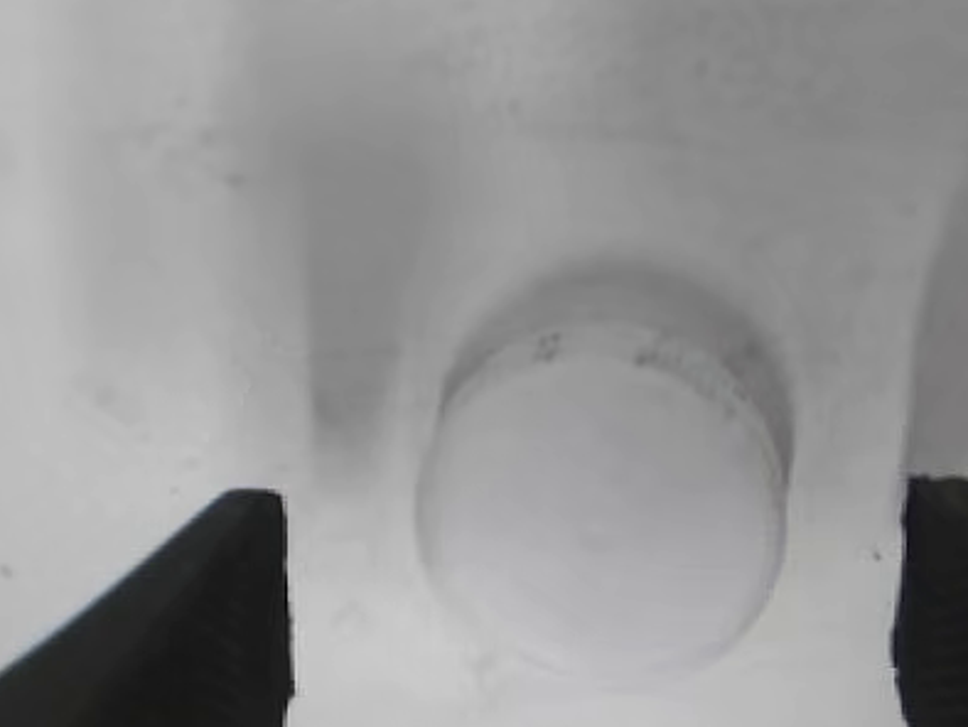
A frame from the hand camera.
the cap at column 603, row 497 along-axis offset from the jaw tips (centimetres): 0.8
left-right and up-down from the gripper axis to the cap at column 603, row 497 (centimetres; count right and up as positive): (0.1, 0.4)
